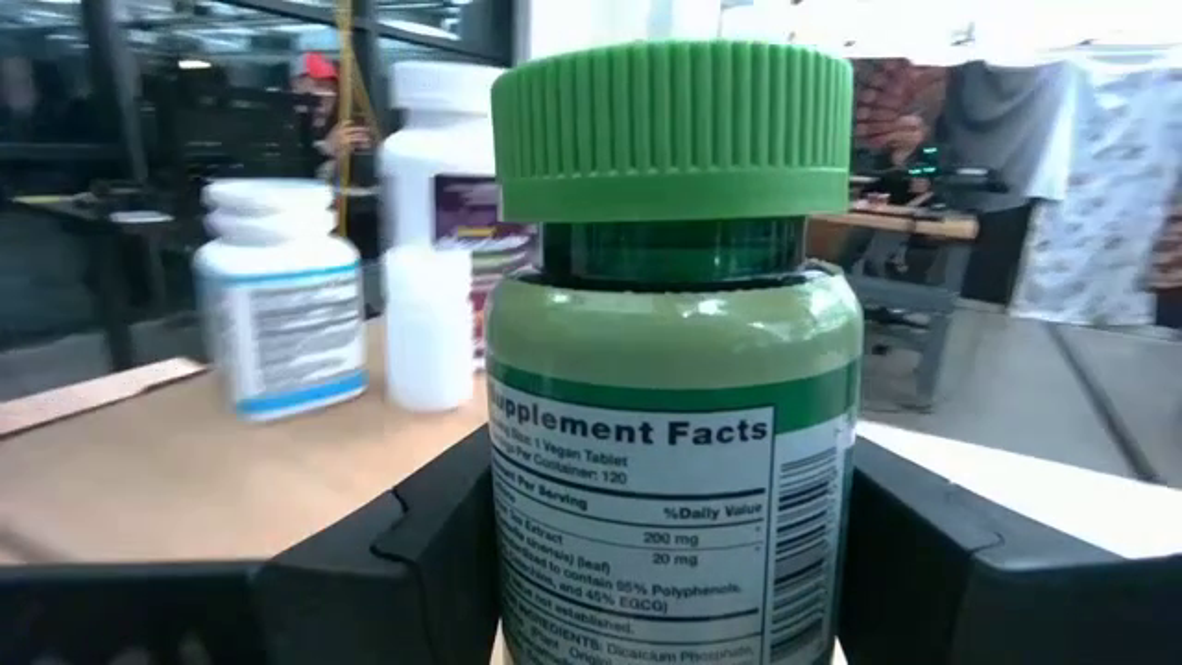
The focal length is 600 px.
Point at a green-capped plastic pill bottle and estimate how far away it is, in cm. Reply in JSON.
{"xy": [675, 340], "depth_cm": 6.1}
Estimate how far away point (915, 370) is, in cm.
280.5
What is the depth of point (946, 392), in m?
2.60
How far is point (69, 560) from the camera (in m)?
0.15
